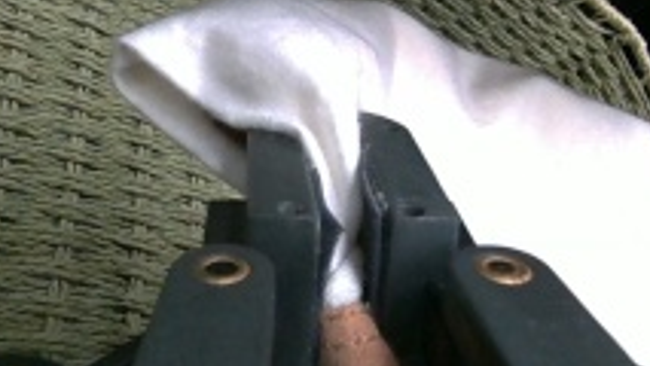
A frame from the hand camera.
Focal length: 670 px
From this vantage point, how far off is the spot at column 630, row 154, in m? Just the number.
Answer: 0.171
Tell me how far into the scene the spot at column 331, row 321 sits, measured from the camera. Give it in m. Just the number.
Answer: 0.088
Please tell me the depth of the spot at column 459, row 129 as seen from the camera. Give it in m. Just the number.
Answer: 0.156
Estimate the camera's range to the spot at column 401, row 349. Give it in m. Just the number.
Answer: 0.087
